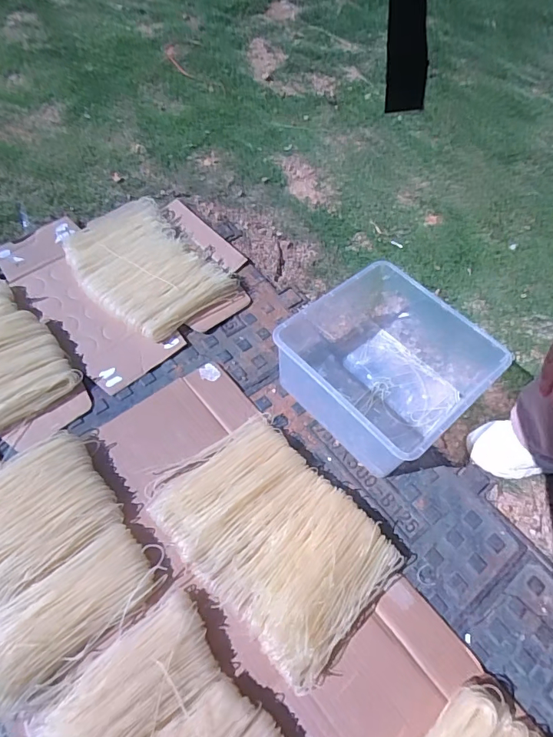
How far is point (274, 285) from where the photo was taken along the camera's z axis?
984mm

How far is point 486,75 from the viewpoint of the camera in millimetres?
1528

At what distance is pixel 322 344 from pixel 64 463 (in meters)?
0.509

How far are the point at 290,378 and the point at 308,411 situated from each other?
68 millimetres

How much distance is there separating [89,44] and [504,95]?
1362 millimetres

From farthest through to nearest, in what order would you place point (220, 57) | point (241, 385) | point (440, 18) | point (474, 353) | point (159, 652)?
1. point (440, 18)
2. point (220, 57)
3. point (474, 353)
4. point (241, 385)
5. point (159, 652)

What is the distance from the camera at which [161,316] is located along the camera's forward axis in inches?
34.28

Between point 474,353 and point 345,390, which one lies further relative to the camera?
point 474,353

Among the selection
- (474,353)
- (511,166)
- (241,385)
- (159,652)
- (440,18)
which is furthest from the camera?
(440,18)

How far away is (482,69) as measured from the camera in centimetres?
154.8

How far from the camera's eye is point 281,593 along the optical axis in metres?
0.606

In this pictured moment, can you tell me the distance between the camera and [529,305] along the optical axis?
1011 millimetres

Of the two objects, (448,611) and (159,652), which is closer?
(159,652)

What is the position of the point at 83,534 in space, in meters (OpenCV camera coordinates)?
(-0.279, 0.240, 0.649)

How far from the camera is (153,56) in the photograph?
56.54 inches

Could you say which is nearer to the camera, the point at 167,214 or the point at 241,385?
the point at 241,385

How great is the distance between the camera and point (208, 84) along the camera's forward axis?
1.386 metres

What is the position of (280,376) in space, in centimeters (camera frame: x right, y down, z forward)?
(0.8, 1.5, 83.8)

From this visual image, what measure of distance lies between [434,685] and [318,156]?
1.224 meters

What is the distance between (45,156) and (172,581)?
3.681 feet

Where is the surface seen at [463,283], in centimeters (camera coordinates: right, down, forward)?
(43.6, -19.8, 105.0)

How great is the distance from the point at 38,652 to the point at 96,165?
1.100 meters

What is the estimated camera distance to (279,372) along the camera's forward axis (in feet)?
2.798
